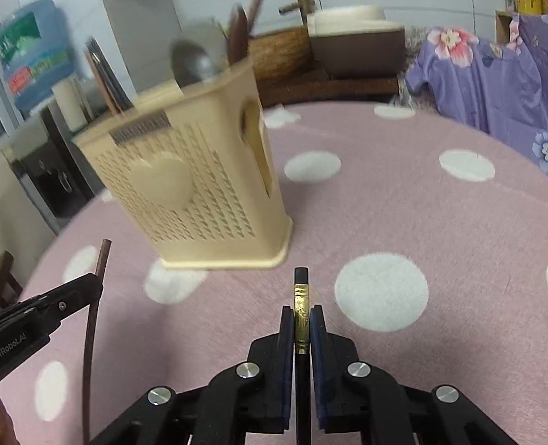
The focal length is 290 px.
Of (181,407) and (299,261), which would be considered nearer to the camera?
(181,407)

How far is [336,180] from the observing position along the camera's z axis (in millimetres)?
312

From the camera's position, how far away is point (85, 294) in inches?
6.12

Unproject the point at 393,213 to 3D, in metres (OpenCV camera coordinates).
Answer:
(0.111, -0.009, 0.250)

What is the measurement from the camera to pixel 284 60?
2.290 ft

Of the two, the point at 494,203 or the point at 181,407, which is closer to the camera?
the point at 181,407

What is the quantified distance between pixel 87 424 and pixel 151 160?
8.94 inches

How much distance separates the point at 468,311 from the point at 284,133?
1.208 ft

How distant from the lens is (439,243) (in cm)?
21.0

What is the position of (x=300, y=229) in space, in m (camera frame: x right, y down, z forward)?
(0.025, 0.006, 0.268)

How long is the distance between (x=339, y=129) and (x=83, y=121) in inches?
30.45

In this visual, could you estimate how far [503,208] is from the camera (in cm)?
21.3

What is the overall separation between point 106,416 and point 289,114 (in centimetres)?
51.5

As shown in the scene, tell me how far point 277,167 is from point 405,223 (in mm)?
187

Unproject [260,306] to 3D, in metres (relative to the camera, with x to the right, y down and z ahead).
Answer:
(-0.011, 0.064, 0.215)

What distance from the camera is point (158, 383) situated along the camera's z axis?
18.3cm

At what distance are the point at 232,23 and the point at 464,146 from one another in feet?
1.021

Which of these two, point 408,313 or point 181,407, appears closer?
point 181,407

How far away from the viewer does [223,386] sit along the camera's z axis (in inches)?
2.72

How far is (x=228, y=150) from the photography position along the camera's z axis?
170mm

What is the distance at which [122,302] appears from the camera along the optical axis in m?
0.260

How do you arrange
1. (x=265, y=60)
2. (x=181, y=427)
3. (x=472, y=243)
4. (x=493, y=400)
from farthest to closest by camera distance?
(x=265, y=60)
(x=472, y=243)
(x=493, y=400)
(x=181, y=427)

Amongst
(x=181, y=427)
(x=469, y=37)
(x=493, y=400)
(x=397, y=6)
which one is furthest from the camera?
(x=397, y=6)
